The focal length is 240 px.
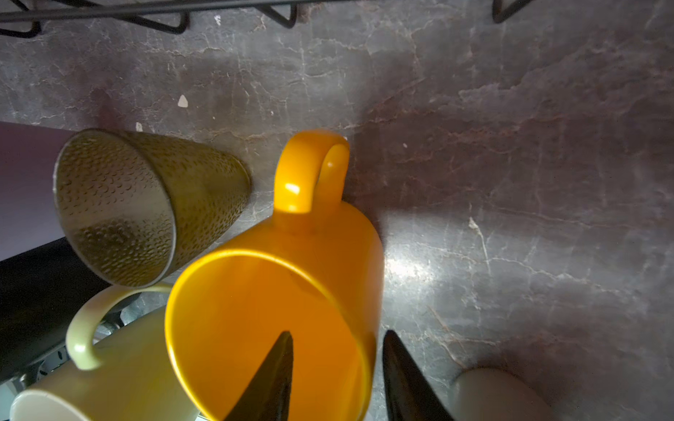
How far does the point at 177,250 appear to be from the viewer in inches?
4.38

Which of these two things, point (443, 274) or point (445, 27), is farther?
point (443, 274)

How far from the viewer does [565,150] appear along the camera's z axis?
134 mm

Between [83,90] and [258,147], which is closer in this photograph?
[258,147]

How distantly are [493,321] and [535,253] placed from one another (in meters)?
0.05

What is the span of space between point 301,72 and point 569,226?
7.20 inches

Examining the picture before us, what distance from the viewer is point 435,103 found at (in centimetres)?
14.3

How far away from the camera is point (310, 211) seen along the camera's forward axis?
0.304 ft

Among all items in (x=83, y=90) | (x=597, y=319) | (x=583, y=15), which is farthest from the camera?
(x=83, y=90)

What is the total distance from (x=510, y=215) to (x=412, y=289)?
75 mm

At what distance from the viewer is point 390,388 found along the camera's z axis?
0.08 metres

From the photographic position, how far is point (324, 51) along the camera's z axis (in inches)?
5.91

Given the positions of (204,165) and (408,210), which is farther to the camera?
(408,210)

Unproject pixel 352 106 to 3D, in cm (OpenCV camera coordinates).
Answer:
(1.0, -6.1, 15.4)

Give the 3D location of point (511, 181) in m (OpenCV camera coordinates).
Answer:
(0.102, -0.016, 0.144)

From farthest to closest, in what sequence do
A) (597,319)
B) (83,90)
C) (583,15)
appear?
1. (83,90)
2. (597,319)
3. (583,15)

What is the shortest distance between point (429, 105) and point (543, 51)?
0.06 metres

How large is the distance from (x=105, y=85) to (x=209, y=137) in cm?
10.0

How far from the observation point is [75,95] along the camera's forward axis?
0.659 ft

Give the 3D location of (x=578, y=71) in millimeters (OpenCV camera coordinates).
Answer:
(124, -67, 126)

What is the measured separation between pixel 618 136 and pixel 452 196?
84mm

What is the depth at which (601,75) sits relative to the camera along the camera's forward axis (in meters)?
0.12

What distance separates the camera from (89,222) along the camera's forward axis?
12.9cm
